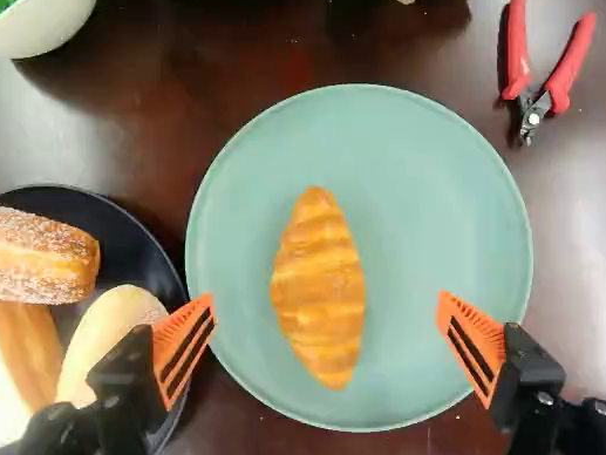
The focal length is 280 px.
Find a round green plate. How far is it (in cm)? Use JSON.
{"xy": [444, 184], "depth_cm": 21.9}
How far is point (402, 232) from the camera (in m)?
0.221
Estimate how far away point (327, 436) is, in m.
0.222
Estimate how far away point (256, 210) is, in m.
0.224
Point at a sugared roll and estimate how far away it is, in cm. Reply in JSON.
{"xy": [15, 256], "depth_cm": 18.0}
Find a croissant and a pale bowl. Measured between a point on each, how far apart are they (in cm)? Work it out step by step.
Croissant: at (321, 291), depth ≈ 18.0 cm
Pale bowl: at (62, 9), depth ≈ 20.7 cm
Offset across the image ≈ 29.2 cm
Depth offset = 20.7 - 18.0 = 2.7 cm
Straight-line distance = sqrt(offset across the image^2 + depth offset^2) = sqrt(29.2^2 + 2.7^2) = 29.3 cm
